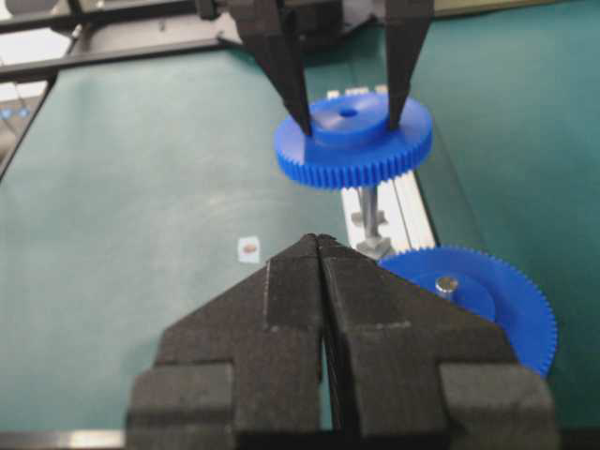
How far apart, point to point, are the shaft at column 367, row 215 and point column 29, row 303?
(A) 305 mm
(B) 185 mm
A
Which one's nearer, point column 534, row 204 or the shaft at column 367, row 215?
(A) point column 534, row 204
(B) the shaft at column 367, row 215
B
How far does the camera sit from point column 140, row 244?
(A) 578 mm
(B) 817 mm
A
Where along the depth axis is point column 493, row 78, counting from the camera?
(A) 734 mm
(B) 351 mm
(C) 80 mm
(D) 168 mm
A
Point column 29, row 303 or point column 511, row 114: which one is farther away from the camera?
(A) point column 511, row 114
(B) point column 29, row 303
A
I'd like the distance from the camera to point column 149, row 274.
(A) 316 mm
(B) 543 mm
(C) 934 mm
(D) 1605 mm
B
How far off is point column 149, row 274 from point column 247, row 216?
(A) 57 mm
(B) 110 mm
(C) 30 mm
B
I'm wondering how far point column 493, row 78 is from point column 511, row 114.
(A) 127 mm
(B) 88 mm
B
